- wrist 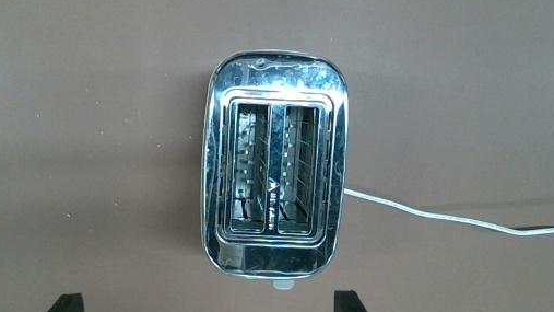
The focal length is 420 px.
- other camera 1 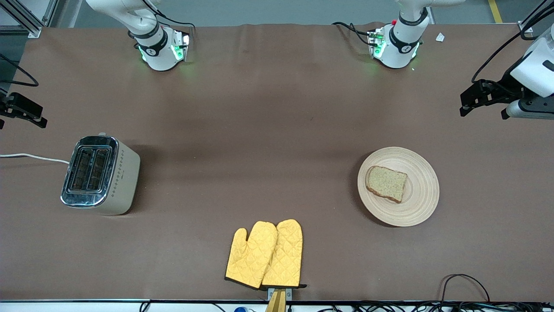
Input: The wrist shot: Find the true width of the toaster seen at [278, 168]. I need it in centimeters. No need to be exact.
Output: 16 cm
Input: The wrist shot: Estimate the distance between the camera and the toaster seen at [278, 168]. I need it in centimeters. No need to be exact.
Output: 46 cm
